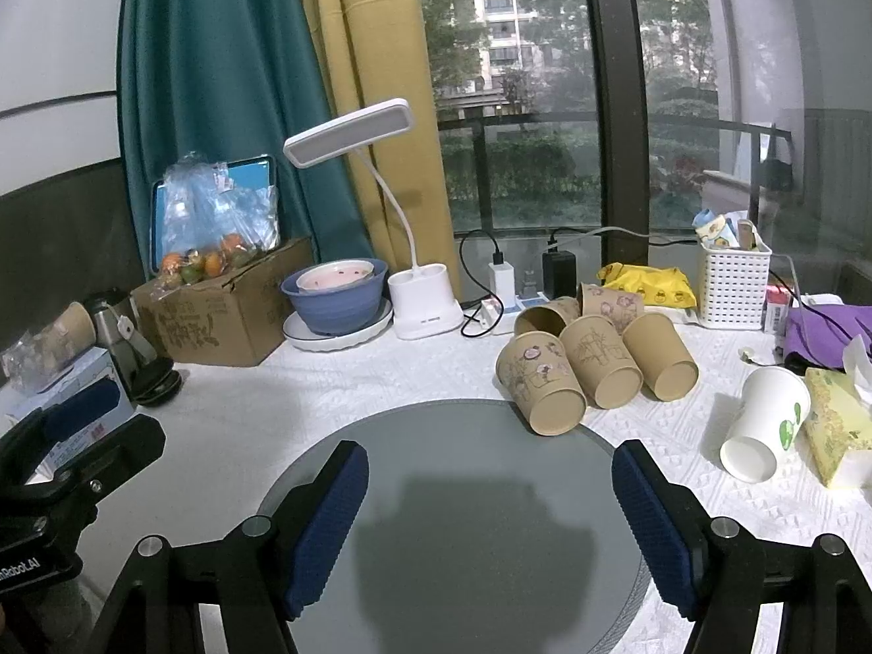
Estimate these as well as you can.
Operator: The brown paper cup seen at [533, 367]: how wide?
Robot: 59 mm
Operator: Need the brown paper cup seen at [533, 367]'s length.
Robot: 102 mm
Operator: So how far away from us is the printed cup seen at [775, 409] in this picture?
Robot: 260 mm
